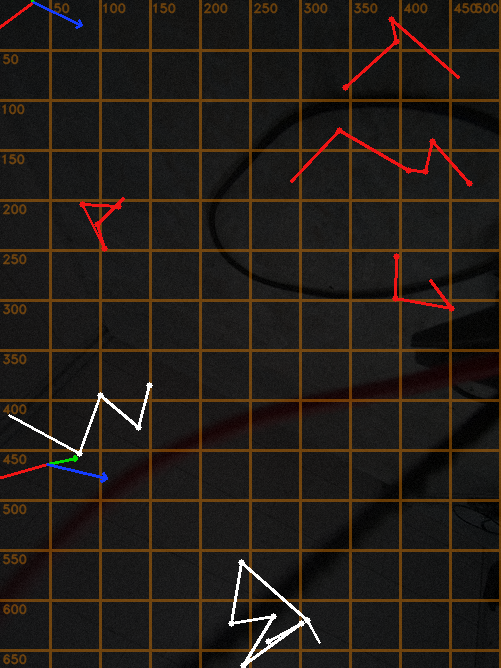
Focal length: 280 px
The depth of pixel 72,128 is 26cm.
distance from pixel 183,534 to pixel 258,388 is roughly 33cm
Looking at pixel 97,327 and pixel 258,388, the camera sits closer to pixel 258,388.
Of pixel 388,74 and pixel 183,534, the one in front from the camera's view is pixel 388,74.
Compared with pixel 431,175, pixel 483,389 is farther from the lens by 10cm.
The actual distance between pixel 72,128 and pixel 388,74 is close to 24cm.
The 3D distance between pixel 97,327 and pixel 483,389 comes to 67cm.
